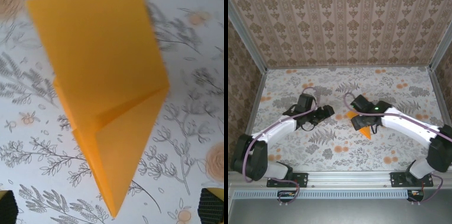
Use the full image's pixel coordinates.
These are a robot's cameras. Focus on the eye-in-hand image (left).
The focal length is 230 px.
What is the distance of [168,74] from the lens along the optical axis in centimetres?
22.0

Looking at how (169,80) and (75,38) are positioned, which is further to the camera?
(169,80)

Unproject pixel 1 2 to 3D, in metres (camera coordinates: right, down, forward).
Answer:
(-0.099, -0.097, 0.201)

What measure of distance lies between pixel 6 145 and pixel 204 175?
7.47 inches

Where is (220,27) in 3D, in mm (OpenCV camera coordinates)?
(105, -82, 224)

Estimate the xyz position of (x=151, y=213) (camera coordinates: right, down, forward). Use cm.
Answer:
(3.8, 9.8, 22.3)

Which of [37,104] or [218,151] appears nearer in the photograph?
[37,104]

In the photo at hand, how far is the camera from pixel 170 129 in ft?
0.729

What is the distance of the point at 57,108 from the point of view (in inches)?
8.26

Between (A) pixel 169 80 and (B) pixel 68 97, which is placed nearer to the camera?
(B) pixel 68 97

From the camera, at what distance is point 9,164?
207mm

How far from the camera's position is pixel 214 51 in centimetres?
22.4

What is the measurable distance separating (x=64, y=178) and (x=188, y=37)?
0.583ft

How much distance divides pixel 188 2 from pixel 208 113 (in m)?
0.107

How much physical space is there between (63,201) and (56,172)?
0.029 meters

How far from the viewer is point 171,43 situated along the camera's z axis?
21.9 centimetres

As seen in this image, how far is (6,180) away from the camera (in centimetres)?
20.7

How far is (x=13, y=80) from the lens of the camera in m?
0.205

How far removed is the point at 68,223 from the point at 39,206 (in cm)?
3.1

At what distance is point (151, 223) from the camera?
0.732ft

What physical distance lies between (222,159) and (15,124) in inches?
7.90
